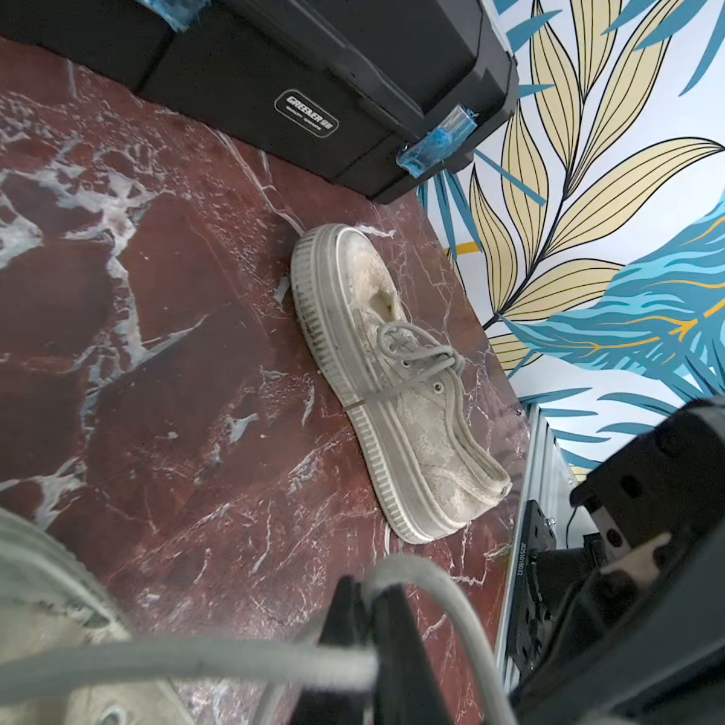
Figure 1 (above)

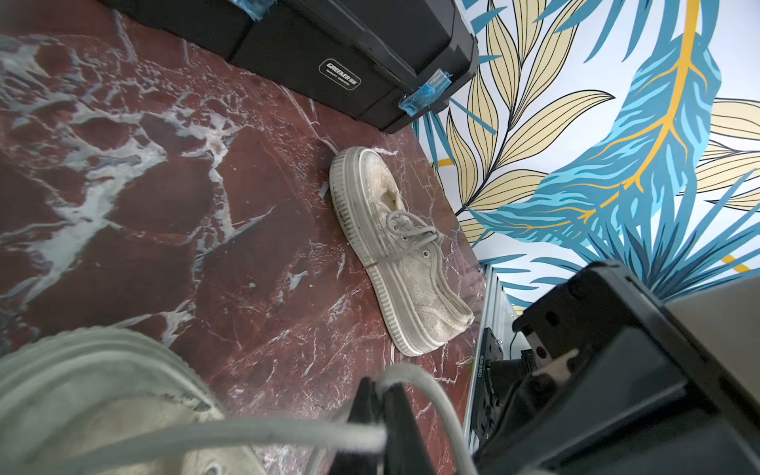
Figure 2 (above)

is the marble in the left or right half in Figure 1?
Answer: left
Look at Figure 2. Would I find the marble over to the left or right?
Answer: left
